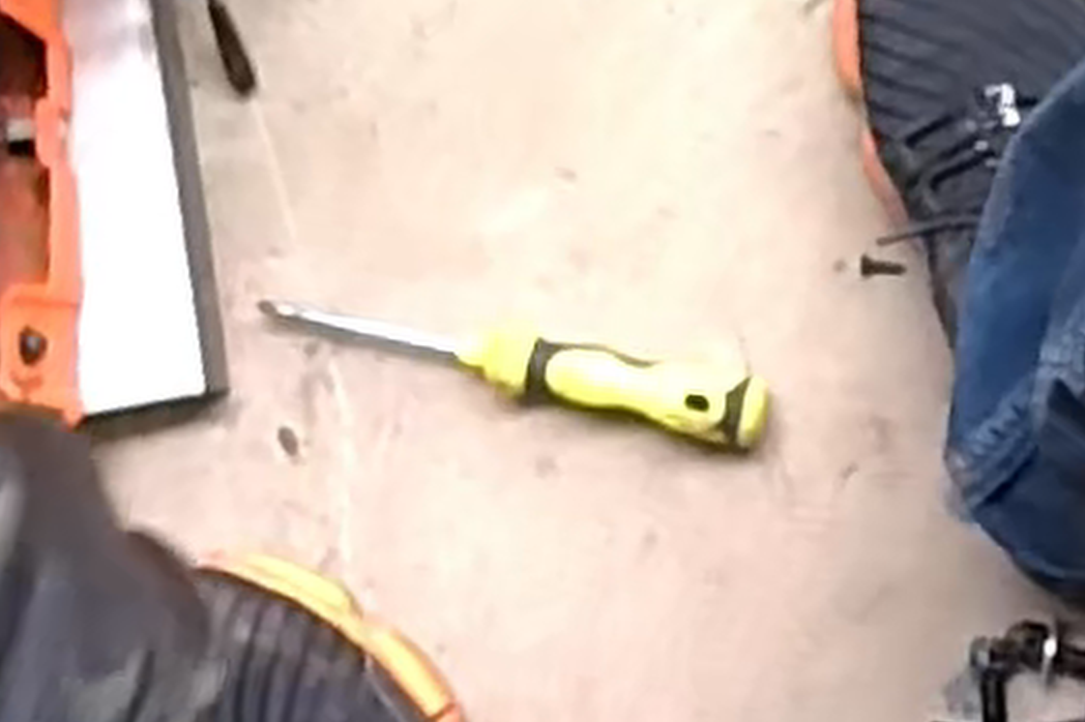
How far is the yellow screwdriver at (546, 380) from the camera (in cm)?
64.2
